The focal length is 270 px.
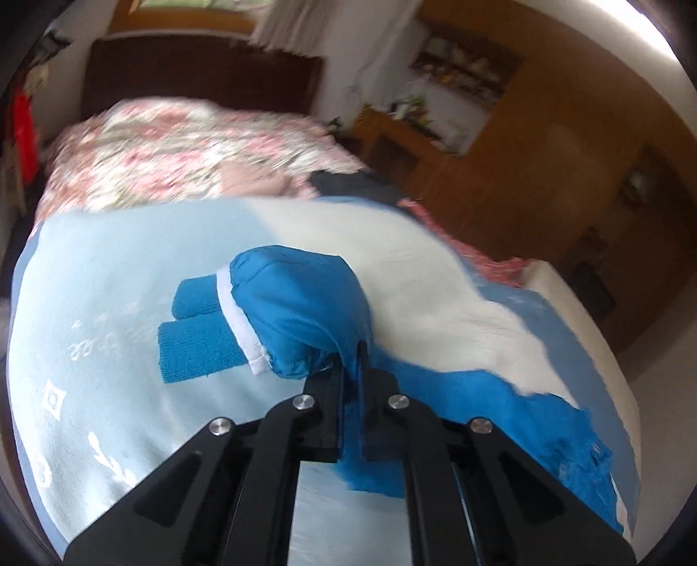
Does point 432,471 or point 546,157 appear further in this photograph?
point 546,157

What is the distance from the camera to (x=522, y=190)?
1582 millimetres

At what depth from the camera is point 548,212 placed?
1.492 metres

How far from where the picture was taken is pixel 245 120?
4.506 feet

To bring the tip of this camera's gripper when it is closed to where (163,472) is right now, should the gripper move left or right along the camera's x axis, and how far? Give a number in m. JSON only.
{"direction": "left", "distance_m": 0.046}

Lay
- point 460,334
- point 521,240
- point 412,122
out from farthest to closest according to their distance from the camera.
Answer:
point 412,122
point 521,240
point 460,334

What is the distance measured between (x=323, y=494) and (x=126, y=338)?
0.207 metres

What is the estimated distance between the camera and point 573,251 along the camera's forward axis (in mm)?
1433

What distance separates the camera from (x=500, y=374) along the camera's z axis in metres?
0.337

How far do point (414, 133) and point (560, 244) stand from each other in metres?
1.461

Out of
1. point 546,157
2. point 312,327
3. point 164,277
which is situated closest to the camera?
point 312,327

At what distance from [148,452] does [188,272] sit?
17.7cm

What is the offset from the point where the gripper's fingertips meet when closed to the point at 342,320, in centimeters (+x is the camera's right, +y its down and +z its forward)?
(-0.3, -2.1, -2.0)

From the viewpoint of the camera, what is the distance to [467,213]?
1936mm

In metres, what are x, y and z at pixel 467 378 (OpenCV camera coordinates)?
(0.138, 0.108, 0.285)

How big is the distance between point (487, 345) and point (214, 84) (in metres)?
1.906

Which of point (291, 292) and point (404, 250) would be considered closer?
point (291, 292)

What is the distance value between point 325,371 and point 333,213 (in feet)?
1.201

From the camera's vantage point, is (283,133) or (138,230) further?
(283,133)

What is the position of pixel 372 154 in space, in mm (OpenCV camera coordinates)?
(218, -1235, 2334)

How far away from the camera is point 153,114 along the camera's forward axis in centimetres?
93.1

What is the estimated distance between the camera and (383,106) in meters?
2.232

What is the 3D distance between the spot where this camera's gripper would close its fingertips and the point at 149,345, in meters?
0.175

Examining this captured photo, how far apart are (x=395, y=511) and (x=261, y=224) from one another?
35.9 cm

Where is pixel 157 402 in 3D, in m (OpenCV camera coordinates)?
(-0.147, 0.089, 0.155)

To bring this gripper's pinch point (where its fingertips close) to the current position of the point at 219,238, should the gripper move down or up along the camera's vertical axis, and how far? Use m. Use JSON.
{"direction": "up", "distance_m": 0.090}

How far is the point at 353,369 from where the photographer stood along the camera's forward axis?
0.347 feet
